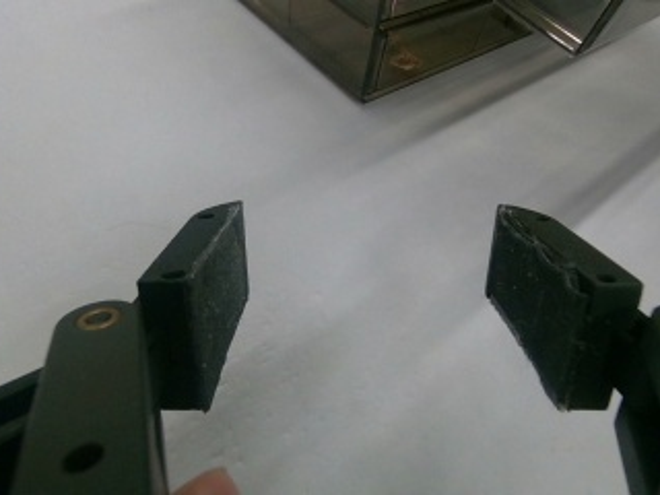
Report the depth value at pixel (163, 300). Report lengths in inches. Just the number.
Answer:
2.9
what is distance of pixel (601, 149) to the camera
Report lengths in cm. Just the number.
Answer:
21.0
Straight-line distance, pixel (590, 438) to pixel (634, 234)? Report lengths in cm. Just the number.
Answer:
9.3
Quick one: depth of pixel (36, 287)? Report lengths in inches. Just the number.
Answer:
5.3
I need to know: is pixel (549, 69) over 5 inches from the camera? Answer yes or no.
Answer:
yes
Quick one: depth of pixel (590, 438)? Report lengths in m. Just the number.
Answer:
0.128
